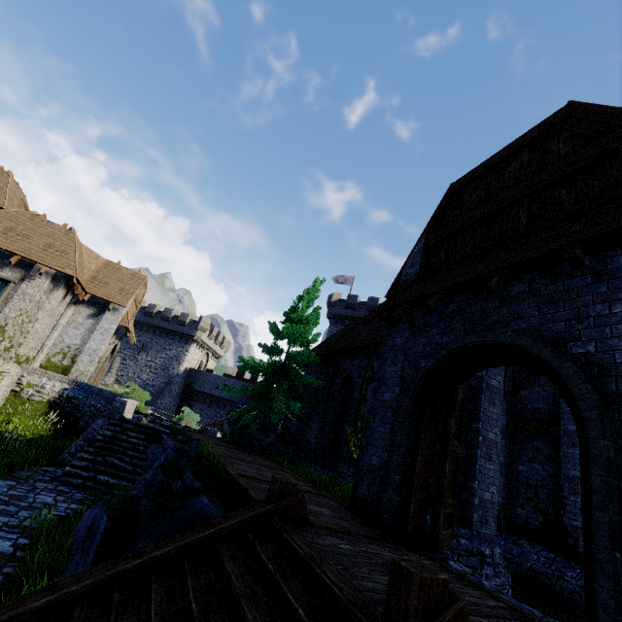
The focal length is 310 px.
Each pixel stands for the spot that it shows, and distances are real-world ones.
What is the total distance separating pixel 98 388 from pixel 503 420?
2045 cm

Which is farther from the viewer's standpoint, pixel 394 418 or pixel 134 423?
pixel 134 423

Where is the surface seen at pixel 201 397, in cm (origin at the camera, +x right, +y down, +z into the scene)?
(-1424, 1133, 4050)

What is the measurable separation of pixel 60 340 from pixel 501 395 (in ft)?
79.1

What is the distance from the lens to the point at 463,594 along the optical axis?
407cm

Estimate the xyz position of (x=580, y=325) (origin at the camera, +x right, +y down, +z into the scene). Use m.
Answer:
(4.02, 0.21, 4.64)

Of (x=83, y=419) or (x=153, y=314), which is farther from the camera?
(x=153, y=314)

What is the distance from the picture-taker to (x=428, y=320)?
7.61 meters

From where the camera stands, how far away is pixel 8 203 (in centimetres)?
2052

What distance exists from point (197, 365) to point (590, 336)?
45.0 m

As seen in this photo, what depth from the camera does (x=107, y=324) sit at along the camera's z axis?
2103 centimetres

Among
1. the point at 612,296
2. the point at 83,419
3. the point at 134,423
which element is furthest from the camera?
the point at 83,419

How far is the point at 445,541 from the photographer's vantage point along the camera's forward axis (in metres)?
6.23

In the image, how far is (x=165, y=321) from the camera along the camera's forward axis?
140 feet

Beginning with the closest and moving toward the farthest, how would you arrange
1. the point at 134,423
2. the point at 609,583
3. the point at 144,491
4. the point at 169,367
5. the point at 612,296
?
the point at 609,583
the point at 612,296
the point at 144,491
the point at 134,423
the point at 169,367

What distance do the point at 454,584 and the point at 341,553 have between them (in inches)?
66.4

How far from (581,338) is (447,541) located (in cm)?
483

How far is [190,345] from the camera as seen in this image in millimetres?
41844

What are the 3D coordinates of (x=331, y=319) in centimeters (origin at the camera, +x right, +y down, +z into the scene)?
(259, 103, 3859)

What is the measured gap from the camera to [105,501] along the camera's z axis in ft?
19.7

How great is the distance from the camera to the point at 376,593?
3.25 meters

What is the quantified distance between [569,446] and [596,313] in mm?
9355

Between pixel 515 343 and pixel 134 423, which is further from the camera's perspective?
pixel 134 423
